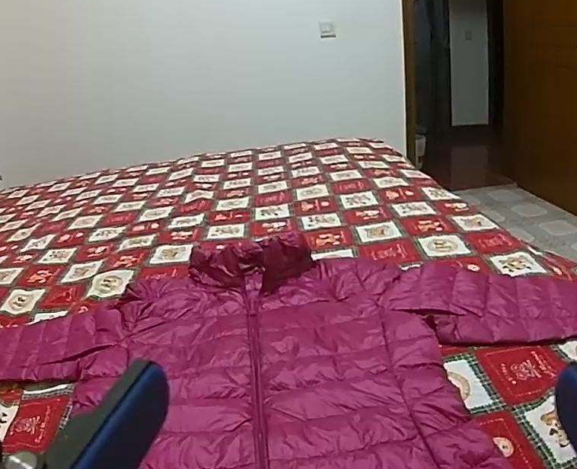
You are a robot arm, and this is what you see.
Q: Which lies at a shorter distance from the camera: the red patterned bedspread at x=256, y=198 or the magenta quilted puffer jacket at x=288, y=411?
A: The magenta quilted puffer jacket
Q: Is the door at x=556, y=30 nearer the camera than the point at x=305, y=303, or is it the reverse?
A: The point at x=305, y=303
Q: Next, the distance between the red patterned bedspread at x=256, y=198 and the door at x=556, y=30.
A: 185 cm
